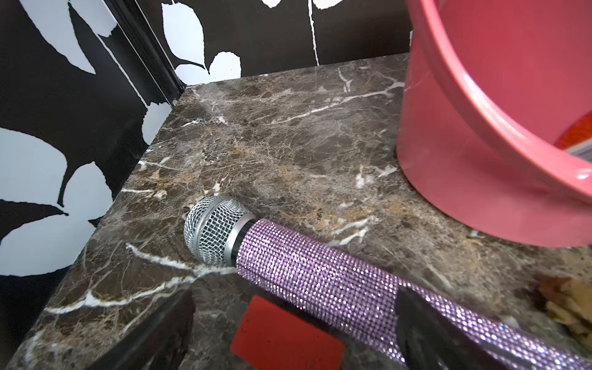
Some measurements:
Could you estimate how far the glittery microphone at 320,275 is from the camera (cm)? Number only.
11.8
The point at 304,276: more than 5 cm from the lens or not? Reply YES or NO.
YES.
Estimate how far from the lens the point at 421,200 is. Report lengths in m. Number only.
0.180
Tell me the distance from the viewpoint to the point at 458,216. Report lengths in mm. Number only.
154
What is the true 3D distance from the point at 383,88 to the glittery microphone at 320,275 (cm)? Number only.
26.5
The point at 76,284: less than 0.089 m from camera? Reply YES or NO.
NO.
